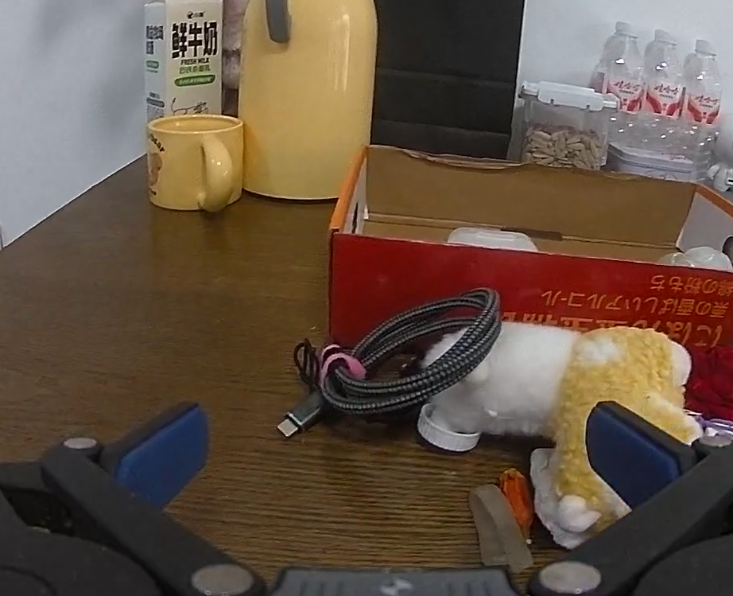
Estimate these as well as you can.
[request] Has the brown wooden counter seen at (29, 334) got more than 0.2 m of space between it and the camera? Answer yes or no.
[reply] yes
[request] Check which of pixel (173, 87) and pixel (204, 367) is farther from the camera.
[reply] I think pixel (173, 87).
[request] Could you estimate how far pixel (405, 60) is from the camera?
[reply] 0.656 m, roughly.
